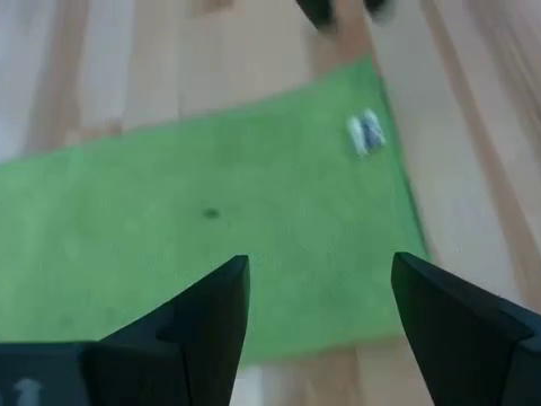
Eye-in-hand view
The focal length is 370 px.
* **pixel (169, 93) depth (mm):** 259
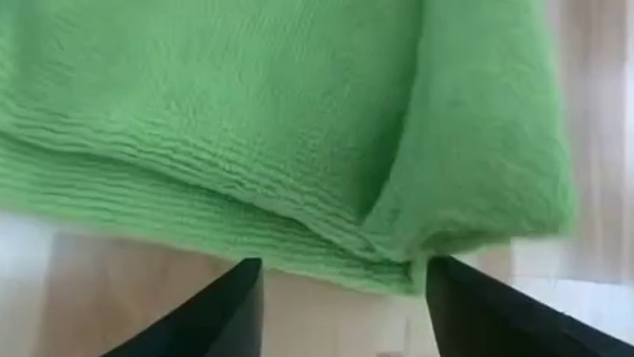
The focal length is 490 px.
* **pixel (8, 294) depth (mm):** 114
